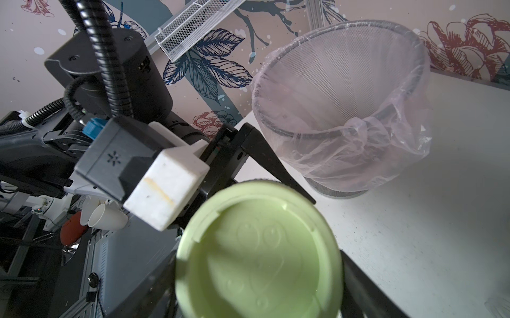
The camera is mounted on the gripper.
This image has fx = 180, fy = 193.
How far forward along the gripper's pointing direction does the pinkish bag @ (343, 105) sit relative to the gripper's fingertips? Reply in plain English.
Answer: Measured along the approach axis, the fingertips are short of the pinkish bag by 37.5 centimeters.
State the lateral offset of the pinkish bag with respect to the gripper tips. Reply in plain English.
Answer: The side offset from the fingertips to the pinkish bag works out to 20.5 centimeters to the right.
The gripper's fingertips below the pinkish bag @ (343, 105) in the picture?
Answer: Yes.
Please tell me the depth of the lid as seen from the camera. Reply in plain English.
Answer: In this image, the depth of the lid is roughly 9.5 centimeters.
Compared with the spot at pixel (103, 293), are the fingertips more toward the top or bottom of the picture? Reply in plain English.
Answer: The fingertips are nearer the top of the picture than the spot at pixel (103, 293).
